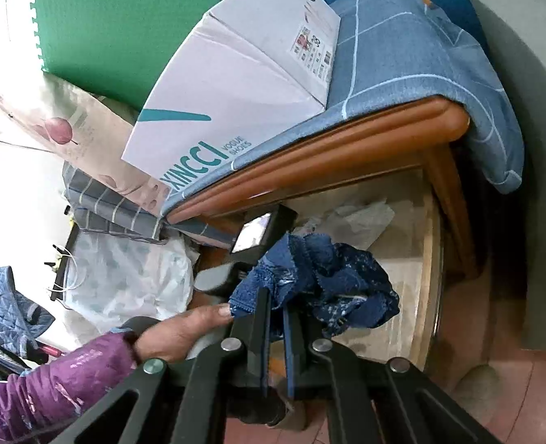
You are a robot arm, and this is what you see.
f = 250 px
**Question:** What distance is there between the surface at (363, 373) and the surface at (426, 144) in inches?
**Answer:** roughly 5.2 inches

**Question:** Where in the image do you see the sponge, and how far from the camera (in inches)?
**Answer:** The camera can't see the sponge from here.

